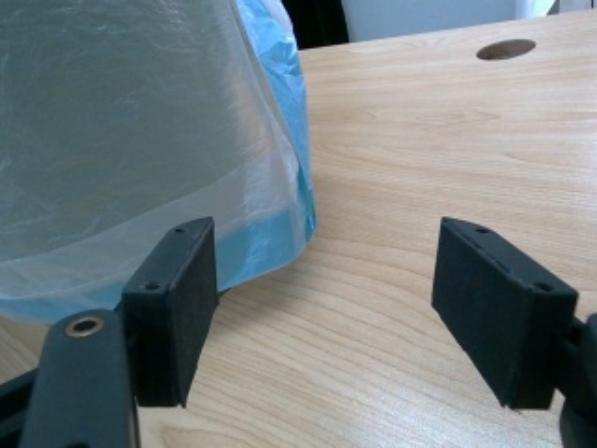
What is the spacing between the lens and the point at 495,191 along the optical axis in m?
0.231

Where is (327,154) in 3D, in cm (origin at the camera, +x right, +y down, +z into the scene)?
(2.3, -5.6, 32.5)

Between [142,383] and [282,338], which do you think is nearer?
[142,383]

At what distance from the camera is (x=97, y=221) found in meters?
0.170

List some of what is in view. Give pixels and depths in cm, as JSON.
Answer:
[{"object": "bin", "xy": [83, 131], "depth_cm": 14.9}]

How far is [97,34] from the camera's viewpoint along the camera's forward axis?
0.133m

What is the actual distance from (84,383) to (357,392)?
12.7cm

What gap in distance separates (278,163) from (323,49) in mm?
450

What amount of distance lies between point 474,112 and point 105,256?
272mm

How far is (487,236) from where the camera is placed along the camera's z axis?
9.5 centimetres

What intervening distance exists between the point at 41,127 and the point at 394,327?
162mm

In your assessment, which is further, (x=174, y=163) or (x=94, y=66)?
(x=174, y=163)

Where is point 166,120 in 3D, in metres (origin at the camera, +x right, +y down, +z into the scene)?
(-0.051, -0.040, 0.157)

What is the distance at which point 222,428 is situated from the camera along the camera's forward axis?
168mm

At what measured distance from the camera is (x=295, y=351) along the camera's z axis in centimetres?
18.7

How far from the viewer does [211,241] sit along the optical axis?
11.6 cm

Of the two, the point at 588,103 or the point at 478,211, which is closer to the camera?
the point at 478,211

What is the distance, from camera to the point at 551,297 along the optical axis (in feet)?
0.235
